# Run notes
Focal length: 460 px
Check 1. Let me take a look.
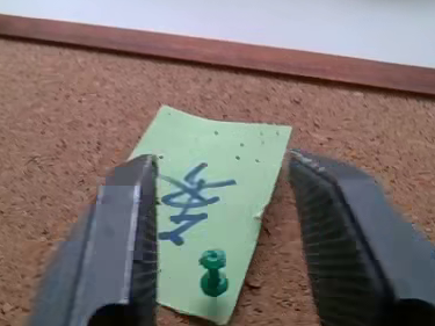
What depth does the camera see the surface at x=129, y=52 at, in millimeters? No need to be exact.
213 millimetres

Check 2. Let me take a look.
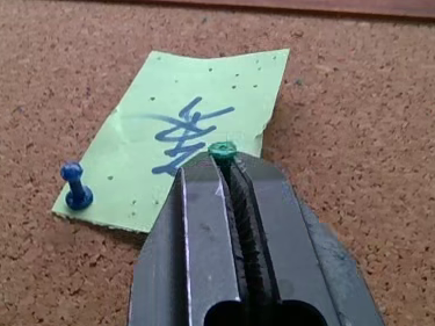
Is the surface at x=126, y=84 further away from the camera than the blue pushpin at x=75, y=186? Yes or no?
yes

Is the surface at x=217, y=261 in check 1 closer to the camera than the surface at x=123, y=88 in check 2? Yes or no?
yes

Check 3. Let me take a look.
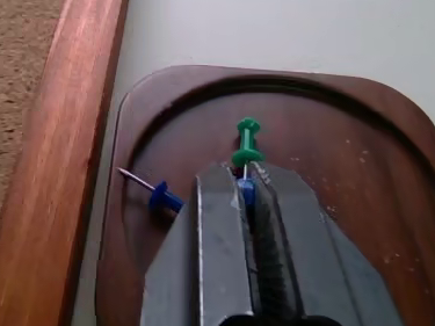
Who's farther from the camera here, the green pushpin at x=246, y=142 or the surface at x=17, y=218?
the green pushpin at x=246, y=142

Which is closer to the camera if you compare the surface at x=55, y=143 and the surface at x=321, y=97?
the surface at x=55, y=143

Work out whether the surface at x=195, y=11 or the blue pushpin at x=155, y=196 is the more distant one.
the surface at x=195, y=11

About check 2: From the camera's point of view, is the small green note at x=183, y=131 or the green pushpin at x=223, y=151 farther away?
the small green note

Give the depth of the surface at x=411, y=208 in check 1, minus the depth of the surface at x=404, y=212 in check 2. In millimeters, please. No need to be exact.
32 millimetres

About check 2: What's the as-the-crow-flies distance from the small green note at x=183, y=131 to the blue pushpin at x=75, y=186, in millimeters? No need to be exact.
39 millimetres

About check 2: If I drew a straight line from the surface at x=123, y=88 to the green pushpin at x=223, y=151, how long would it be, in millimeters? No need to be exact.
67 millimetres

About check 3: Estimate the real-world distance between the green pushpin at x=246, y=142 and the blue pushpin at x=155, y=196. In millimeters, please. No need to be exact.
31 millimetres

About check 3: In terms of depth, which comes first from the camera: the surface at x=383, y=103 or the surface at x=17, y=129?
the surface at x=17, y=129

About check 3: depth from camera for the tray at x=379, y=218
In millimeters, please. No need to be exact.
129 millimetres

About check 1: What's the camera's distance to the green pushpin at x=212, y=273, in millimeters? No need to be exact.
123 millimetres

